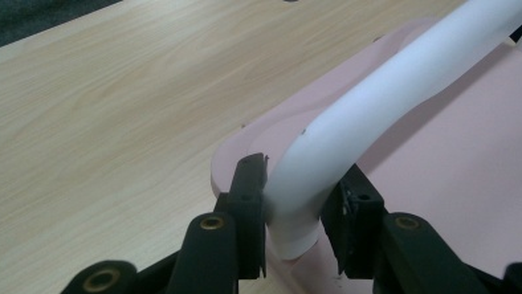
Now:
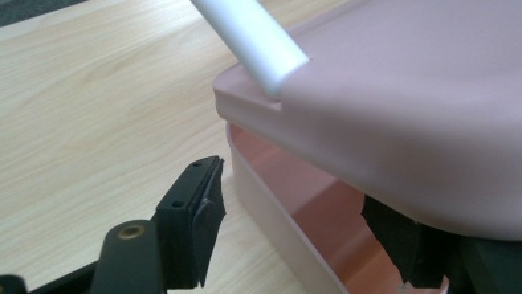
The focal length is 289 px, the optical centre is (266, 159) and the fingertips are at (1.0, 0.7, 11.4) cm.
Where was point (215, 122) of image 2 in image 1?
[209, 145]
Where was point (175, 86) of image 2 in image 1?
[167, 109]
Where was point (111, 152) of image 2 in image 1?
[105, 182]
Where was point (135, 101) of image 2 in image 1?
[127, 127]
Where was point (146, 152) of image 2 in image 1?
[140, 180]
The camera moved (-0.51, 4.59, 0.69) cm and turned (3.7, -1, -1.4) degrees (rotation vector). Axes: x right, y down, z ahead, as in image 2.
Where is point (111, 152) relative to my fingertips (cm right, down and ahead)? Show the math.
Same point in image 1: (105, 182)
Lens distortion: small
Corrected for the turn = (105, 182) rotated by (-3.7, 1, 1.4) degrees = (110, 197)
Parallax in y = 197 − 152 = 45 px
Pixels from centre = 197 − 159 = 38 px
Depth = (focal length × move down − pixels from centre × move ahead) / parallax = (289 × 4.59 − 38 × 0.69) / 45 = (1326.51 − 26.22) / 45 = 1300.29 / 45 = 28.9 cm
Right of the camera = (x − centre x) × depth / focal length = (111 − 266) × 28.9 / 289 = -15.5 cm
Down from the camera = (y − centre y) × depth / focal length = (152 − 159) × 28.9 / 289 = -0.7 cm
Offset = (right, down, depth) − fingertips = (-15.5, -0.7, 28.9) − (1.0, 0.7, 11.4) = (-16.5, -1.4, 17.5) cm
Between the fingers? no
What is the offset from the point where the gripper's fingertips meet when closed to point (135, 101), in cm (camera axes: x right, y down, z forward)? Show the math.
Same point in image 1: (127, 127)
Lens distortion: small
Corrected for the turn = (127, 127) rotated by (-3.7, 1, 1.4) degrees = (134, 143)
Parallax in y = 143 − 101 = 42 px
Pixels from centre = 143 − 159 = -16 px
Depth = (focal length × move down − pixels from centre × move ahead) / parallax = (289 × 4.59 − (-16) × 0.69) / 42 = (1326.51 − (-11.04)) / 42 = 1337.55 / 42 = 31.8 cm
Right of the camera ≈ -14.6 cm
Down from the camera ≈ -6.5 cm
Offset = (right, down, depth) − fingertips = (-14.6, -6.5, 31.8) − (1.0, 0.7, 11.4) = (-15.6, -7.2, 20.4) cm
Between the fingers? no
